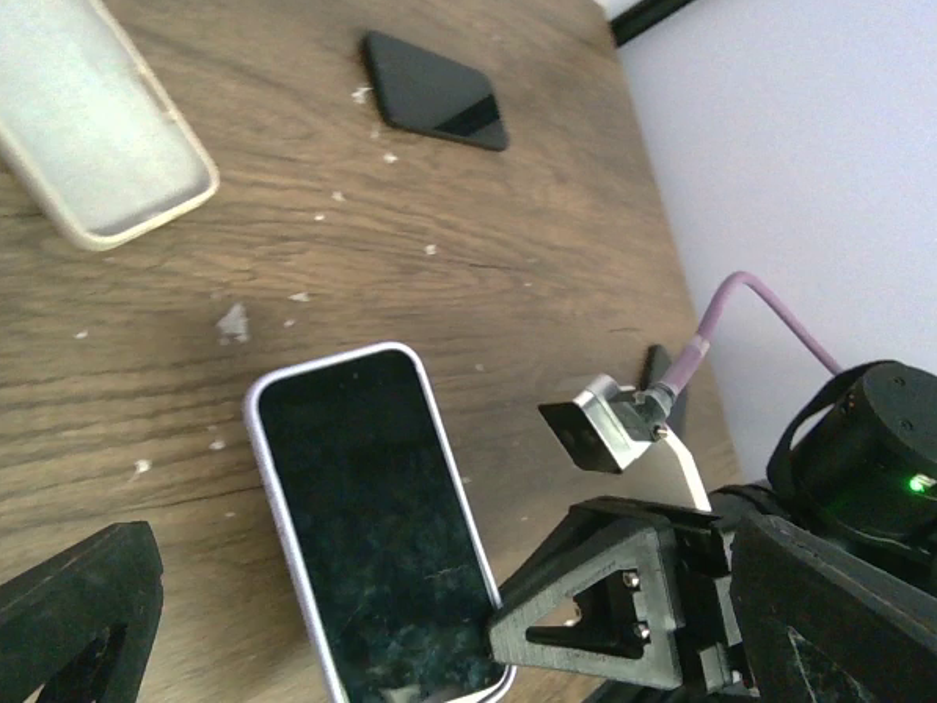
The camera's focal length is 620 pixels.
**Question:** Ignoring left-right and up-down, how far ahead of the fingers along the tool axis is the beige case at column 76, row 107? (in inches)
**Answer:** Something like 8.1 in.

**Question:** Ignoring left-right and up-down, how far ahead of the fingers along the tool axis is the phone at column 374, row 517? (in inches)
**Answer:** Something like 4.5 in.

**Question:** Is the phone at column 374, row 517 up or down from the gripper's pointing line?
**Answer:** For pointing at the phone at column 374, row 517, the required vertical shift in the gripper's own frame is down.

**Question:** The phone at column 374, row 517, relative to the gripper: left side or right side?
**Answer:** Left, judging by the image.

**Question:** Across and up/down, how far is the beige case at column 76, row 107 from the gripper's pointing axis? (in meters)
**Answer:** In the gripper frame, pointing the fingers straight at the beige case at column 76, row 107 calls for a shift of 0.157 m left and 0.049 m up.

